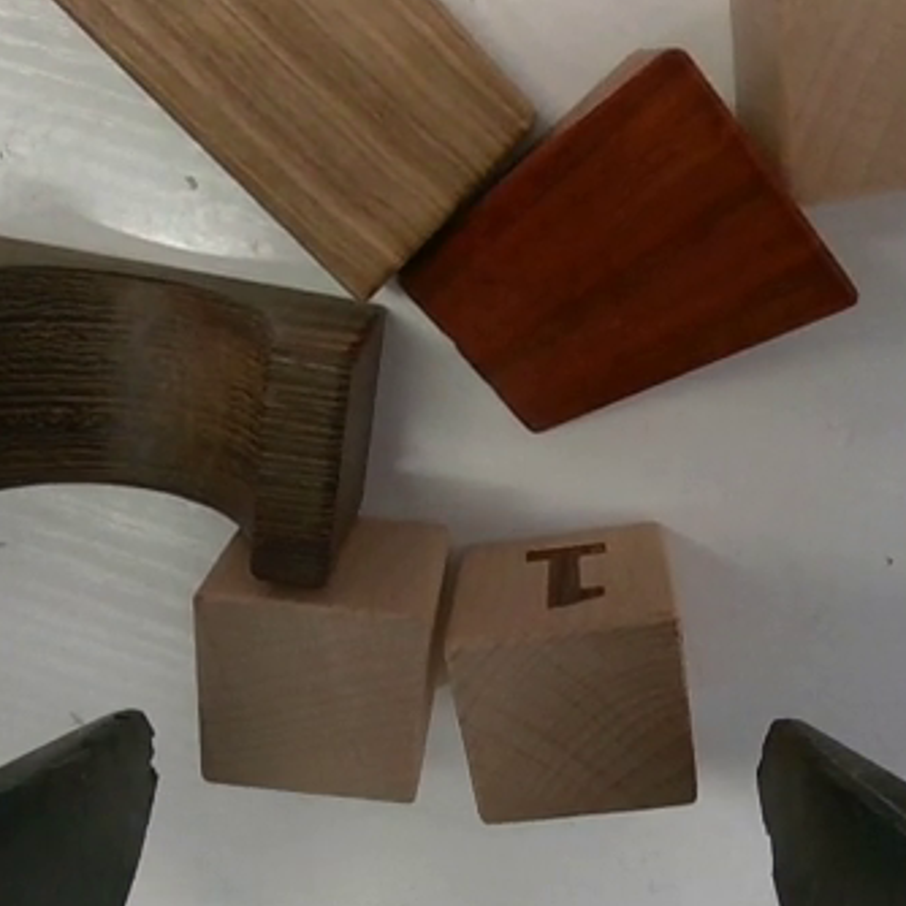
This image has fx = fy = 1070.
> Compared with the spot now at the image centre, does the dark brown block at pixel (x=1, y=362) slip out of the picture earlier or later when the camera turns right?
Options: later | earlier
earlier
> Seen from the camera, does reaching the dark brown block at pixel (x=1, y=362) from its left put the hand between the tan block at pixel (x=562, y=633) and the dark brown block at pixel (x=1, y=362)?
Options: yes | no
no
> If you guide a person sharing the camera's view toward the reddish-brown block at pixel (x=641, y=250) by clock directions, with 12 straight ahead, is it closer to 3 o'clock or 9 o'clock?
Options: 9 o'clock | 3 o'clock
3 o'clock
